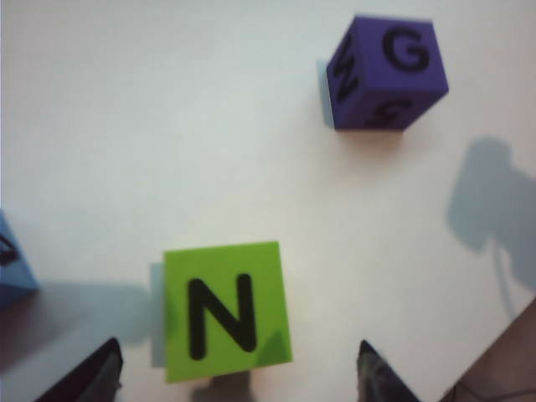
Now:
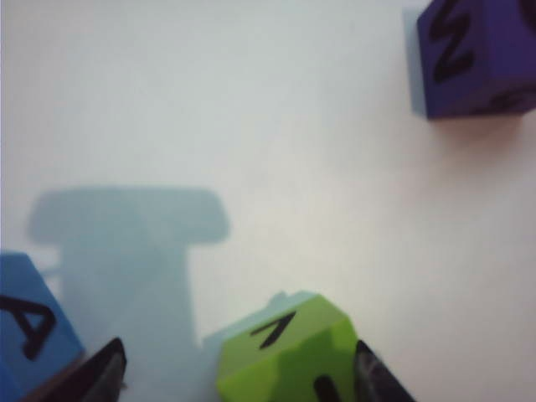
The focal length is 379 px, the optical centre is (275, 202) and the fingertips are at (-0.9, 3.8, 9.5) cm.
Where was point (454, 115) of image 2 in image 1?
[353, 127]
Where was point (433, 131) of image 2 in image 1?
[338, 138]
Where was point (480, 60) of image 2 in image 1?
[361, 79]
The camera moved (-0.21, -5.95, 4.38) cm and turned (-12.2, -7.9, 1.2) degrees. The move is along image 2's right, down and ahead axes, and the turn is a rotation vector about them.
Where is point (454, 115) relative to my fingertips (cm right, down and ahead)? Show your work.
Match in image 1: (353, 127)
Lens distortion: small
Without the rotation = (353, 127) rotated by (12.2, 7.9, -1.2) degrees = (415, 30)
Shift in y = 30 - 115 = -85 px
Pixels from centre = 30 - 202 = -172 px
Depth = (focal length * move down - pixels from centre * move ahead) / shift = (379 * (-5.95) - (-172) * 4.38) / (-85) = (-2255.05 - (-753.36)) / (-85) = -1501.69 / (-85) = 17.7 cm
Right of the camera = (x - centre x) * depth / focal length = (454 - 275) * 17.7 / 379 = 8.4 cm
Down from the camera = (y - centre y) * depth / focal length = (115 - 202) * 17.7 / 379 = -4.1 cm
From the fingertips = (right, down, depth) - fingertips = (8.4, -4.1, 17.7) - (-0.9, 3.8, 9.5) = (9.3, -7.9, 8.2) cm
Between the fingers? no
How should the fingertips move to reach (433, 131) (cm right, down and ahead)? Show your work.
Match in image 1: (338, 138)
Lens distortion: small
Without the rotation = (338, 138) rotated by (12.2, 7.9, -1.2) degrees = (397, 44)
Shift in y = 44 - 131 = -87 px
Pixels from centre = 44 - 202 = -158 px
Depth = (focal length * move down - pixels from centre * move ahead) / shift = (379 * (-5.95) - (-158) * 4.38) / (-87) = (-2255.05 - (-692.04)) / (-87) = -1563.01 / (-87) = 18.0 cm
Right of the camera = (x - centre x) * depth / focal length = (433 - 275) * 18.0 / 379 = 7.5 cm
Down from the camera = (y - centre y) * depth / focal length = (131 - 202) * 18.0 / 379 = -3.4 cm
From the fingertips = (right, down, depth) - fingertips = (7.5, -3.4, 18.0) - (-0.9, 3.8, 9.5) = (8.4, -7.2, 8.5) cm
Between the fingers? no
